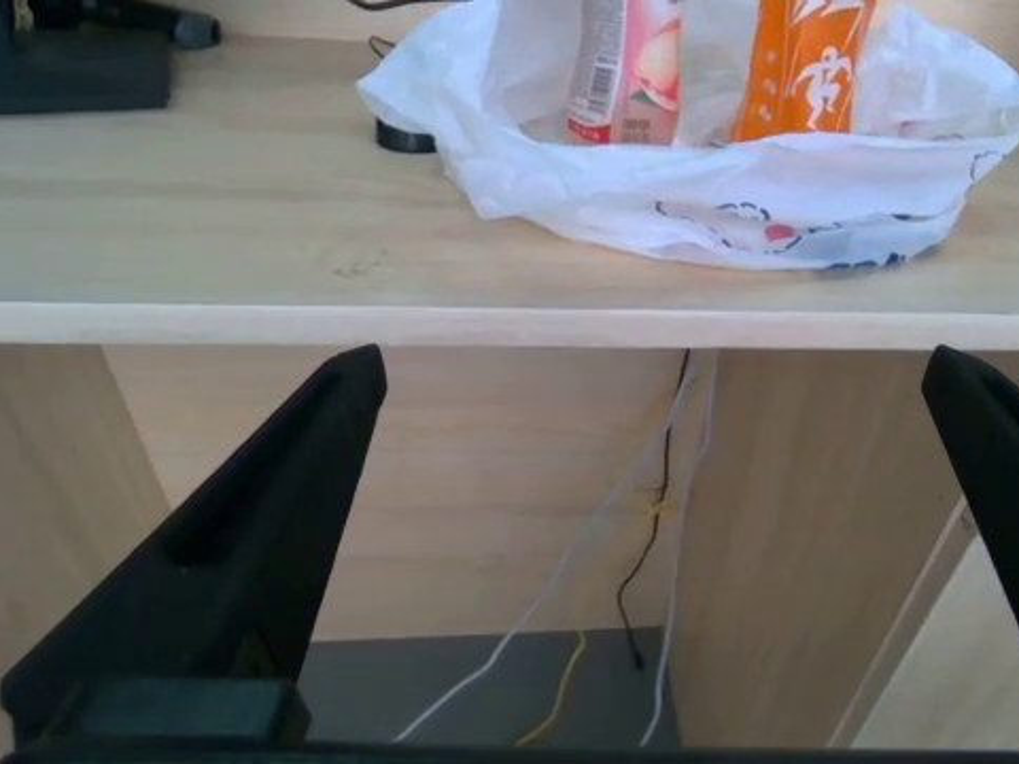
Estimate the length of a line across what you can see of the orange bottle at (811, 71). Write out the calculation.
True size ~ 5.4 cm
Opposite edges: (753, 59), (855, 80)
Size in pixels = sqrt((855 - 753)**2 + (80 - 59)**2) = 104 px
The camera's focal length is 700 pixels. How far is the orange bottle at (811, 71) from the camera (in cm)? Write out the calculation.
Distance from the camera = focal length * true size / size in pixels = 700 * 5.4 / 104 = 36.3 cm
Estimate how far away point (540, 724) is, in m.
1.089
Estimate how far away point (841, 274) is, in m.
0.326
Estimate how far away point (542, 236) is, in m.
0.337
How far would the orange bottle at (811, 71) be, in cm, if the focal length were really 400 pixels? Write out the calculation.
Distance from the camera = focal length * true size / size in pixels = 400 * 5.4 / 104 = 20.8 cm
